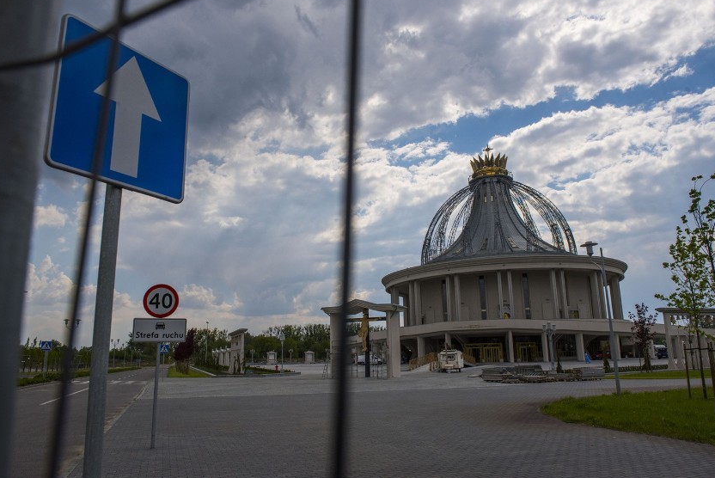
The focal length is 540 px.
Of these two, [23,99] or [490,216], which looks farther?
[490,216]

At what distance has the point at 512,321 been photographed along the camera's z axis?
5233cm

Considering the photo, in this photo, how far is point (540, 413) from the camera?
13902 millimetres

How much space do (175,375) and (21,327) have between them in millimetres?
49718

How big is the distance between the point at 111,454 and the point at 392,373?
1034 inches

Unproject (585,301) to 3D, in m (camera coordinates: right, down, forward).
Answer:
(25.65, 7.00, 60.15)

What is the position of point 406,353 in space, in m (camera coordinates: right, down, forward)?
(6.35, 14.74, 68.81)

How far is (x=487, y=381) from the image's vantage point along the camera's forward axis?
97.7ft

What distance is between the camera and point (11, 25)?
1.41 metres

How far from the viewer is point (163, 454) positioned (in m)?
8.77

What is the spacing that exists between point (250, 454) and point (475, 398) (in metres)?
11.8

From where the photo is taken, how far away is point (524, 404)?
53.3 ft

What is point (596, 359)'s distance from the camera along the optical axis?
190ft

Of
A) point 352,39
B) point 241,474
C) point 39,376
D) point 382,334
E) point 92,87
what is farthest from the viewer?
point 382,334

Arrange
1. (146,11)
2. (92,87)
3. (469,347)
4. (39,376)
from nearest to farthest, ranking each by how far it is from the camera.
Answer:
1. (146,11)
2. (92,87)
3. (39,376)
4. (469,347)

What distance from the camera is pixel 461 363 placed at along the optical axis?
4268cm

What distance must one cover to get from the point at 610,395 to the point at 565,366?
28791 mm

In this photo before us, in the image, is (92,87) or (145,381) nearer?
(92,87)

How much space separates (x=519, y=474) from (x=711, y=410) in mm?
7921

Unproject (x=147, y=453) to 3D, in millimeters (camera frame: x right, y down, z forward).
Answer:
(-3467, 3538, 8845)

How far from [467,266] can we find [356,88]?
58069 mm

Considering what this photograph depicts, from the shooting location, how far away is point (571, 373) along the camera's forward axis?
29830 millimetres

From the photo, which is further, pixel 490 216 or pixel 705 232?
pixel 490 216
